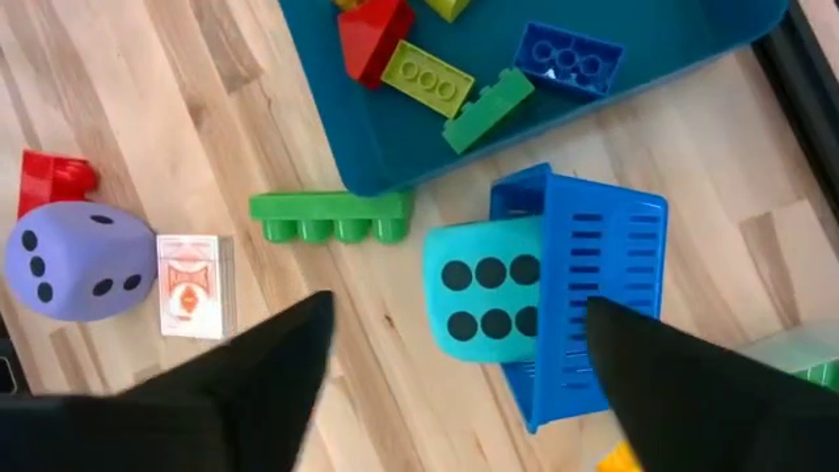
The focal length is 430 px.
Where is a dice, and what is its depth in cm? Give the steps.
Location: (80, 247)
Endpoints: (81, 202), (81, 320)
Apparent size = 320 - 202 = 118 px
Real size ≈ 10.0 cm
Distance from the camera = focal length · real size / apparent size = 430 · 10.0 / 118 = 36.4 cm
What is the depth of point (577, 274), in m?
0.172
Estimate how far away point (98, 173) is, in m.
0.415
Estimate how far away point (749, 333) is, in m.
0.276
